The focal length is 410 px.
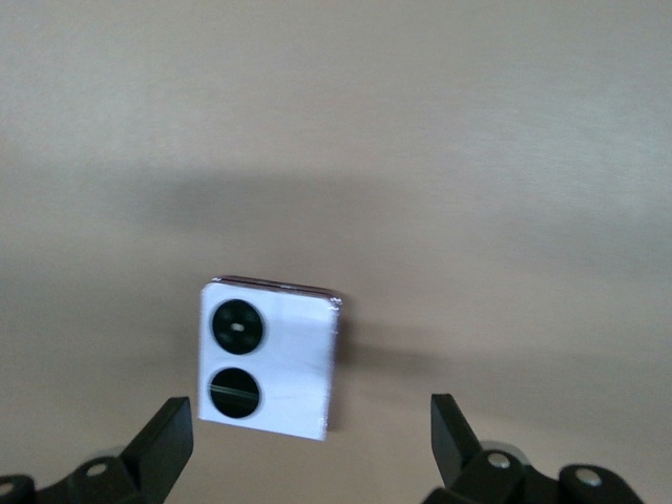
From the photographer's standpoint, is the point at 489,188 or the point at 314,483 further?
the point at 314,483

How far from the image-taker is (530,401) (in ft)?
0.72

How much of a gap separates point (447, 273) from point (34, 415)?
280 mm

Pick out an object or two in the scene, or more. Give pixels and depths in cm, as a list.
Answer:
- phone (270, 358): 22.0 cm

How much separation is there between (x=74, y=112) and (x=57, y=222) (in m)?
0.06

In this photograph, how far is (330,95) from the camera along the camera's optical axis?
20.6 cm

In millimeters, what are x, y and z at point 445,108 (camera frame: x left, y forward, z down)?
(-53, 199, -71)

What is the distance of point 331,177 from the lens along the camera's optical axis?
21.3 cm

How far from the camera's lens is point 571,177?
0.647 ft

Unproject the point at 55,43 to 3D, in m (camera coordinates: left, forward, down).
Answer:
(0.155, 0.220, -0.115)

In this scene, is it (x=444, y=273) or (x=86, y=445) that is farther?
(x=86, y=445)

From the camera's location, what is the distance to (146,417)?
10.04 inches

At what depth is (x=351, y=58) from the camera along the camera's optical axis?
201mm

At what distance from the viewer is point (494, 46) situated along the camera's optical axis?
192mm

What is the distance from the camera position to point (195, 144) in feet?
0.72

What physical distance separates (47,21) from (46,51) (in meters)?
0.01

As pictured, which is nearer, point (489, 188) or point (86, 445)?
point (489, 188)

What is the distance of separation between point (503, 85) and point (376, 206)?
0.275 ft
